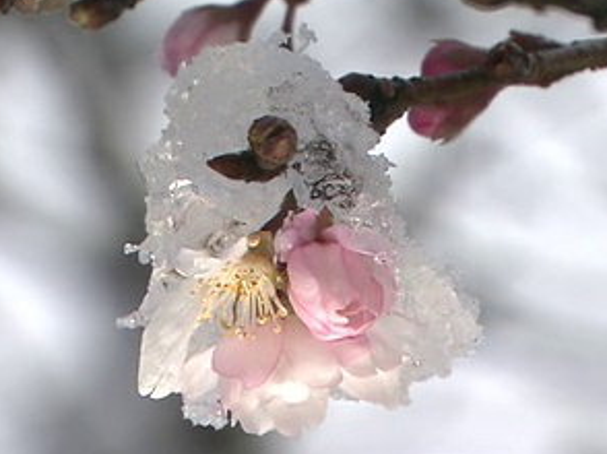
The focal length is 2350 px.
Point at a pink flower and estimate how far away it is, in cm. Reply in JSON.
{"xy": [285, 341], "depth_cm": 23.3}
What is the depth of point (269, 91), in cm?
21.8
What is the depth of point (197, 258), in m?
0.216
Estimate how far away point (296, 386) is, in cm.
23.4
